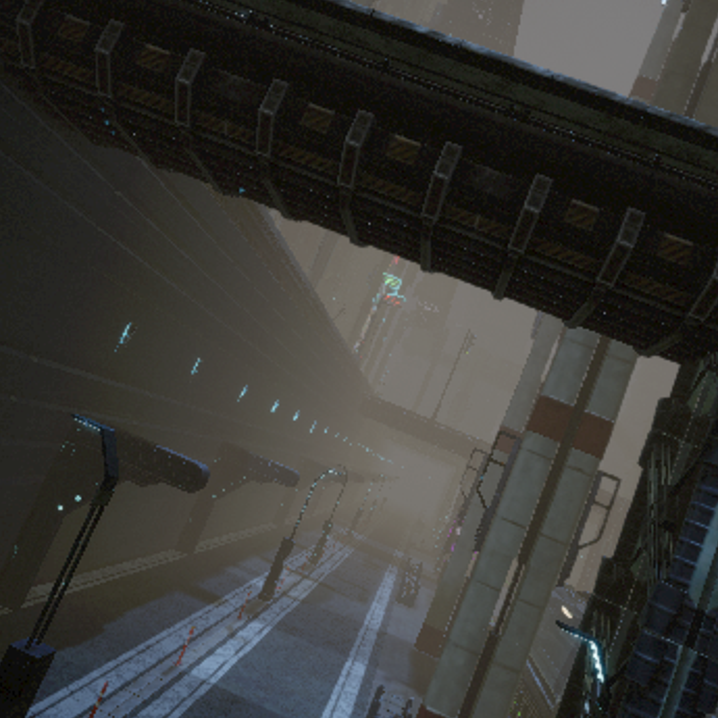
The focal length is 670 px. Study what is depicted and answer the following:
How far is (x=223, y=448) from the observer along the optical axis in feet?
95.1

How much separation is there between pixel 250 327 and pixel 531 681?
1712 cm

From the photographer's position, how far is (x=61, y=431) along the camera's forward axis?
16.9m

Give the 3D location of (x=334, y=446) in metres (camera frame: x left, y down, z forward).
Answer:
(2.12, 7.99, 60.66)

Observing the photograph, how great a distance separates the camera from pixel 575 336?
1881cm

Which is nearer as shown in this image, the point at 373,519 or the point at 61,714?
the point at 61,714

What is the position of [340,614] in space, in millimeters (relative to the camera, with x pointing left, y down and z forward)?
(739, 11063, 28670)

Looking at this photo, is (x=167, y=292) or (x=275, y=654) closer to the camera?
(x=167, y=292)

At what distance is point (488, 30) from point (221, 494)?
43.0 metres

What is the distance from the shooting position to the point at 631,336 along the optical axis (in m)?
10.6

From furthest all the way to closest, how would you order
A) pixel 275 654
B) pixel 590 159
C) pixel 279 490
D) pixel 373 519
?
1. pixel 373 519
2. pixel 279 490
3. pixel 275 654
4. pixel 590 159

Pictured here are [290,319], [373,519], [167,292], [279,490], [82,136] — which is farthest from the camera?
[373,519]

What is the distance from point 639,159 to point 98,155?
422 inches

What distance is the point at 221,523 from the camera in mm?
34762

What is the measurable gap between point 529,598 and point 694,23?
18010 millimetres

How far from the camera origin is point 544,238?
9394 millimetres

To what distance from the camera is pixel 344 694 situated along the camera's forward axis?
776 inches

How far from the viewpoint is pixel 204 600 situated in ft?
76.6

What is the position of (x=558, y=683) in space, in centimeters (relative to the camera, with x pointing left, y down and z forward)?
(-695, 1124, 2245)

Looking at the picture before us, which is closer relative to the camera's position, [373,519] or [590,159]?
[590,159]

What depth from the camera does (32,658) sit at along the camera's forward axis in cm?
933

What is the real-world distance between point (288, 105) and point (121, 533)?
1806 centimetres

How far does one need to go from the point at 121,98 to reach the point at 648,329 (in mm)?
8940
